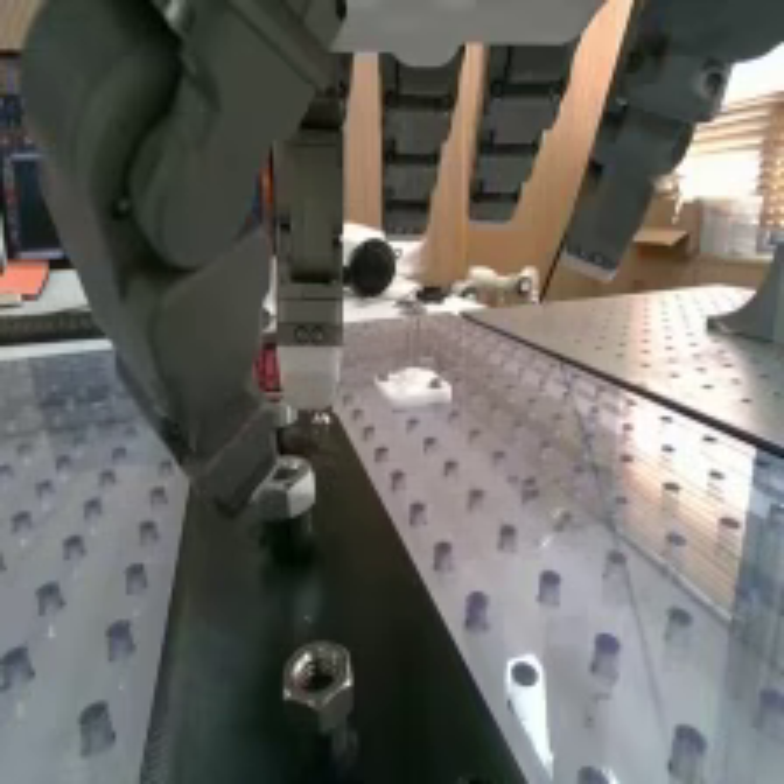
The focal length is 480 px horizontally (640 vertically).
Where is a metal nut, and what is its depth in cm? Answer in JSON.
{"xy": [320, 680], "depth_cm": 9.4}
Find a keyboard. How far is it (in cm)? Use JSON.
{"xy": [61, 323], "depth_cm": 85.4}
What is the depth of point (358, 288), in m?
1.090
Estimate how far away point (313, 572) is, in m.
0.138
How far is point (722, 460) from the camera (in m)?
0.208
